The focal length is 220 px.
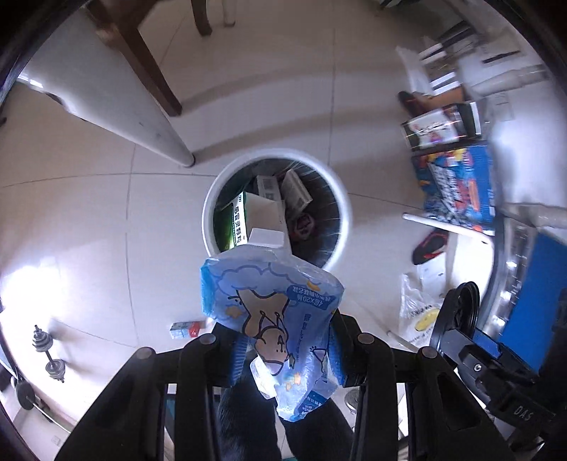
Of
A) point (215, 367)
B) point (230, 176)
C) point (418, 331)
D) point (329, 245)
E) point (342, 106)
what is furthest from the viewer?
point (418, 331)

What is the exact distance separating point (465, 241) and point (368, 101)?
716mm

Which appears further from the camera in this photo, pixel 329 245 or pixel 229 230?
pixel 329 245

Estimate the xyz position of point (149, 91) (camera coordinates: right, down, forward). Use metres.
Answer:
(-0.298, -0.326, 0.320)

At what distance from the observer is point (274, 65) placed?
1.678ft

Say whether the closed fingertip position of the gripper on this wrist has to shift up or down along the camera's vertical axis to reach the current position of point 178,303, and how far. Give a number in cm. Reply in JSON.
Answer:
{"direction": "down", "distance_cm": 15.2}

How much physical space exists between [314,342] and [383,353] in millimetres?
32

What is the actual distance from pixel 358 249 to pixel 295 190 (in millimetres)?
357

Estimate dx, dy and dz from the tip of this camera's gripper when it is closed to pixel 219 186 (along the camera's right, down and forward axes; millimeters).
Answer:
(-98, -114, 175)

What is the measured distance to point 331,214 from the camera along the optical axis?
384 millimetres

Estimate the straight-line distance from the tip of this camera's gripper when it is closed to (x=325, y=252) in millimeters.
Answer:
263

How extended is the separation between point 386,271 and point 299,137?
0.52 meters

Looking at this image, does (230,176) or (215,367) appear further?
(230,176)

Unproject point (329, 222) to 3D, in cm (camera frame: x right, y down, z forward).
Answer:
(8.2, -3.2, 39.2)

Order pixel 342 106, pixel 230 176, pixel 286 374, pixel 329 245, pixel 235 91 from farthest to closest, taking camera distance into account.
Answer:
pixel 342 106 > pixel 235 91 > pixel 329 245 > pixel 230 176 > pixel 286 374

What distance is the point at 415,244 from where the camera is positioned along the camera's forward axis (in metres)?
0.70

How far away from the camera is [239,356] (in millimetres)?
80

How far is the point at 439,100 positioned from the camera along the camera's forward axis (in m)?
0.58

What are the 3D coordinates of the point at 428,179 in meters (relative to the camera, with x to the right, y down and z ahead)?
(0.492, -0.206, 0.605)

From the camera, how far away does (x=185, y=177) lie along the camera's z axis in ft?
1.71

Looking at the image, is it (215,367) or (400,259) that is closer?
(215,367)

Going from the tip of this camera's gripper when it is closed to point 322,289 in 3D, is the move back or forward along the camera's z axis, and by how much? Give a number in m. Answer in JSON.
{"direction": "back", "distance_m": 0.038}

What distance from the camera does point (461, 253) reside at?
28.74 inches

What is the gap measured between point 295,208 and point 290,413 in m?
0.38

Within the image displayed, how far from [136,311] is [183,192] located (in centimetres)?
40.6

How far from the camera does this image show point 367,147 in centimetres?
60.9

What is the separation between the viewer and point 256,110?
1.735ft
